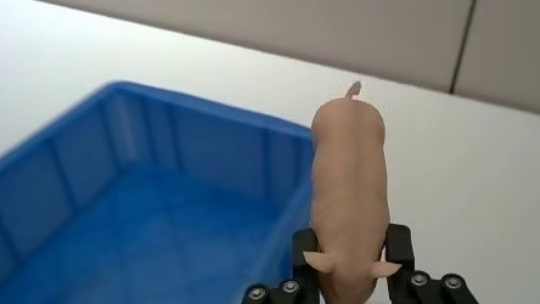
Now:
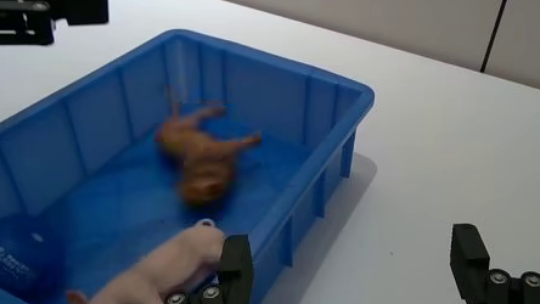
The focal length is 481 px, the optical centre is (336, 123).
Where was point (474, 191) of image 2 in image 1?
[454, 234]
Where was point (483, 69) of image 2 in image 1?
[452, 90]
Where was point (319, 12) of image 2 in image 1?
[276, 40]
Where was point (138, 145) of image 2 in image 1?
[81, 216]
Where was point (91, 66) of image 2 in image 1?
[28, 122]
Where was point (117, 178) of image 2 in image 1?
[58, 260]
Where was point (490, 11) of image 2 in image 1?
[455, 31]
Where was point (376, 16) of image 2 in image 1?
[336, 41]
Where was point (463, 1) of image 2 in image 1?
[427, 22]
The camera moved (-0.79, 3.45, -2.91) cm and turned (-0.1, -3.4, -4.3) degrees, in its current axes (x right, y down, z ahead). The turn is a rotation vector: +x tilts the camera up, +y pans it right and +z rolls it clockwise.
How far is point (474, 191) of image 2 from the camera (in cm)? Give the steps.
Match in image 1: (454, 234)
Lens distortion: small
Corrected for the turn = (454, 234) rotated by (0.1, 3.4, 4.3) degrees = (476, 245)
Shift in y = 245 - 191 = 54 px
Pixels from centre = 245 - 123 = 122 px
Depth = (focal length · move down - pixels from centre · move ahead) / shift = (481 · 3.45 - 122 · (-2.91)) / 54 = (1659.45 - (-355.02)) / 54 = 2014.47 / 54 = 37.3 cm
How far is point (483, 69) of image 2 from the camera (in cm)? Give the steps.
Match in image 1: (452, 90)
Lens distortion: small
Corrected for the turn = (452, 90) rotated by (0.1, 3.4, 4.3) degrees = (485, 99)
Shift in y = 99 - 69 = 30 px
Pixels from centre = 99 - 123 = -24 px
Depth = (focal length · move down - pixels from centre · move ahead) / shift = (481 · 3.45 - (-24) · (-2.91)) / 30 = (1659.45 - 69.84) / 30 = 1589.61 / 30 = 53.0 cm
